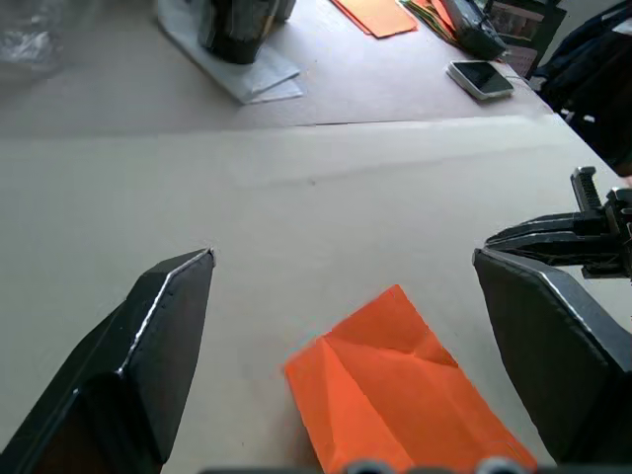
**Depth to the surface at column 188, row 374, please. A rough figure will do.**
It's 3 inches away.

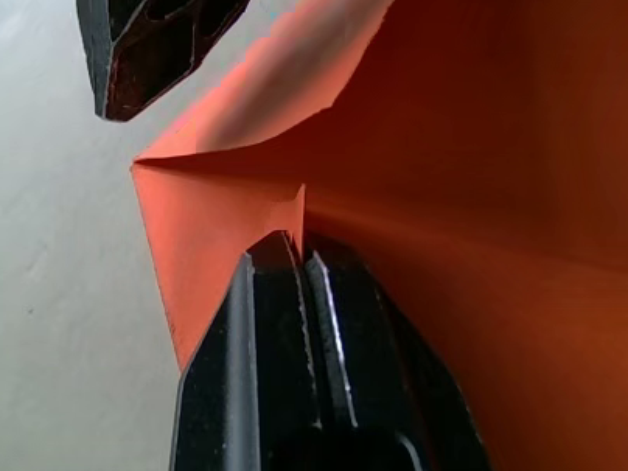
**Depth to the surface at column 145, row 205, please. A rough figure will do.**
It's 5 inches away.

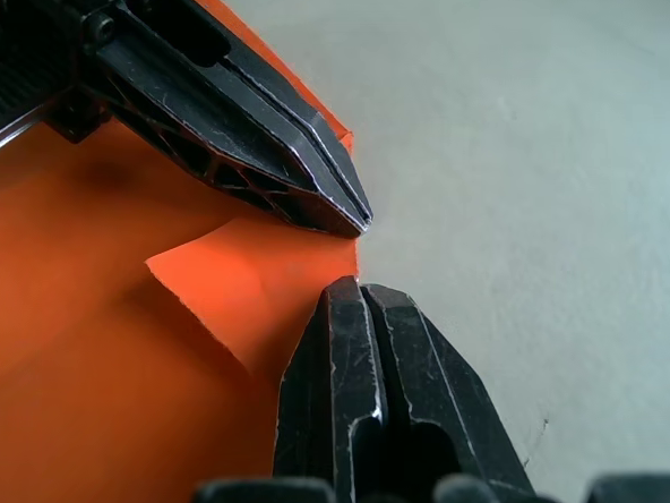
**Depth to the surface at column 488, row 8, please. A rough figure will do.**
It's 7 inches away.

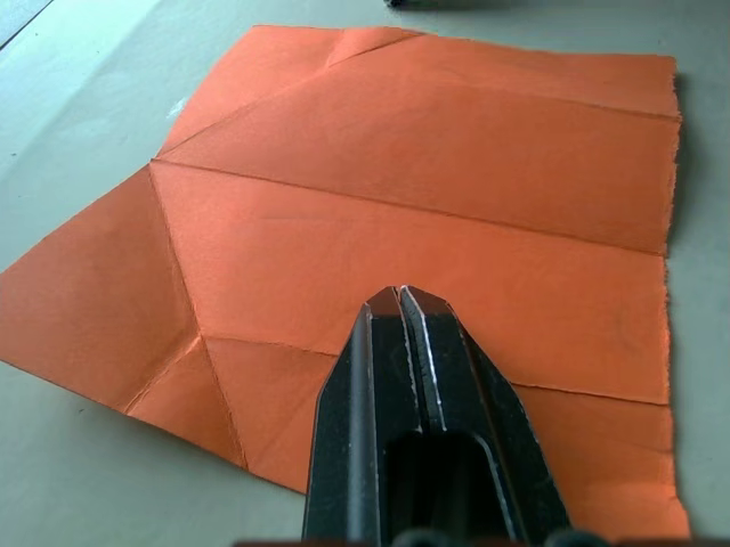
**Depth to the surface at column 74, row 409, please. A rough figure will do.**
It's 4 inches away.

